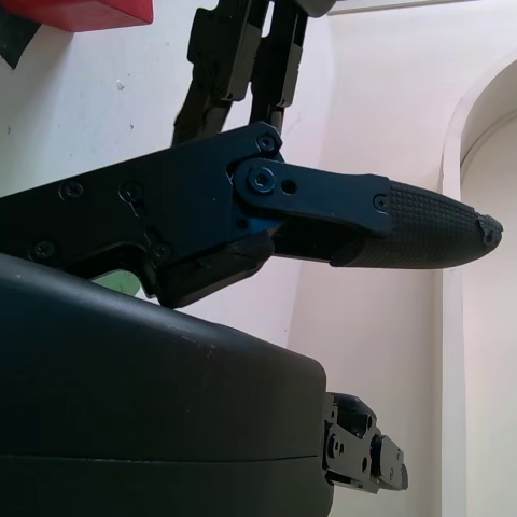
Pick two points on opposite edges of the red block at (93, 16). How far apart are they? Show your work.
Actual size ~ 5.9 cm
Edge pixels: (18, 16), (152, 16)
Size in pixels = 152 - 18 = 134 px
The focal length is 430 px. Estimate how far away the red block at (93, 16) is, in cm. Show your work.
Depth = focal length * actual size / size in pixels = 430 * 5.9 / 134 = 18.9 cm
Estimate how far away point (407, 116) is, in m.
0.87
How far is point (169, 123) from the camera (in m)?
0.32
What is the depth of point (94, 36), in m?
0.24
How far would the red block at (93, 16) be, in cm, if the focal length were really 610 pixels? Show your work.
Depth = focal length * actual size / size in pixels = 610 * 5.9 / 134 = 26.9 cm
